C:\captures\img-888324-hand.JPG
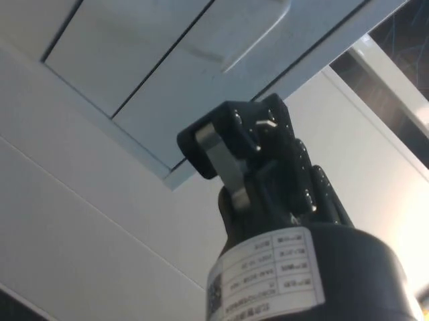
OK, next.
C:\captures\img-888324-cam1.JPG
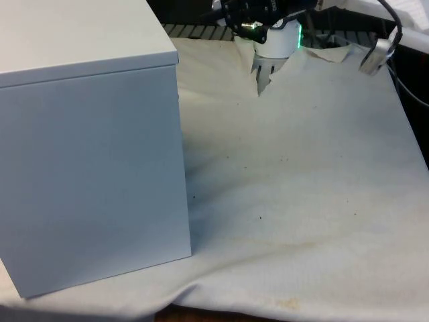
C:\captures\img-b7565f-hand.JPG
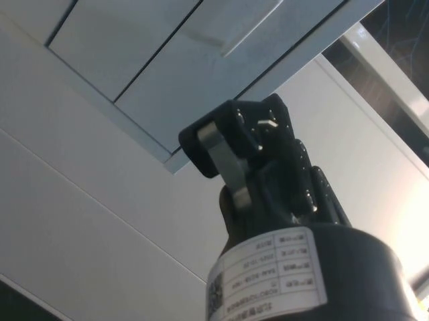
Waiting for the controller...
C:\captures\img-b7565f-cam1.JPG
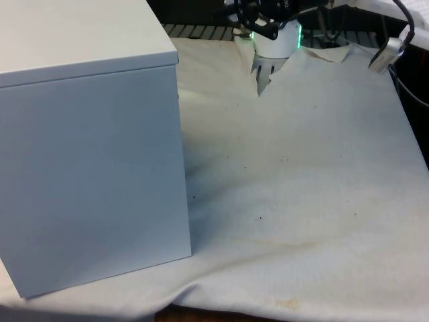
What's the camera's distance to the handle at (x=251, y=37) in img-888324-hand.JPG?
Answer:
33 cm
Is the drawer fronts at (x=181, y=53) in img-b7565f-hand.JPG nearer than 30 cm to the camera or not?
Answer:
no
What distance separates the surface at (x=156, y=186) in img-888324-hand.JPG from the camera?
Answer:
124 cm
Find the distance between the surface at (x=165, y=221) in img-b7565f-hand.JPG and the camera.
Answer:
130 cm
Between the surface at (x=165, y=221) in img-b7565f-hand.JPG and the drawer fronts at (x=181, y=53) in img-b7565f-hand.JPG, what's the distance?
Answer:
98 cm
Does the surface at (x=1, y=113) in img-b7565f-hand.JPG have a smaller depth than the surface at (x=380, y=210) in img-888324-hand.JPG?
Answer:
yes
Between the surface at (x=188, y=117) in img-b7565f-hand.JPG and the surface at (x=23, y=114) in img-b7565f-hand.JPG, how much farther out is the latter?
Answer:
78 cm
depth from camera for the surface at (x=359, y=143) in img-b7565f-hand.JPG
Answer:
130 cm
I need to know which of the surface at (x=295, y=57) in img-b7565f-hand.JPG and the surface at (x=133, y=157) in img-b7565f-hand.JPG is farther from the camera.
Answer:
the surface at (x=133, y=157) in img-b7565f-hand.JPG
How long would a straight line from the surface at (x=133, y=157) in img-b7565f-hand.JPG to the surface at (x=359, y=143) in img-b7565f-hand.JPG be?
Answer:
71 cm
